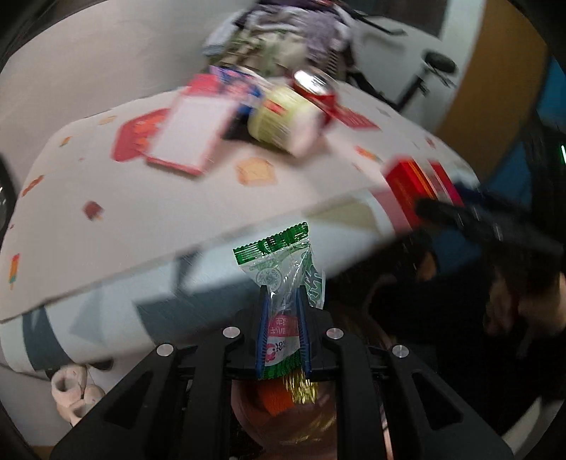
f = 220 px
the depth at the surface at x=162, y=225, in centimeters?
Approximately 18.6 cm.

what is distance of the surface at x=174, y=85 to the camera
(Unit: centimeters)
Depth: 87.8 cm.

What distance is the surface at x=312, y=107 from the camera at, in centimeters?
About 22.5 cm.

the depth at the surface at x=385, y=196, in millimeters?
About 258 mm.

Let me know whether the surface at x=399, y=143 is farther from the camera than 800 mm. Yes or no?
no

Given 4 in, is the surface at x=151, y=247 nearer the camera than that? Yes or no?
no

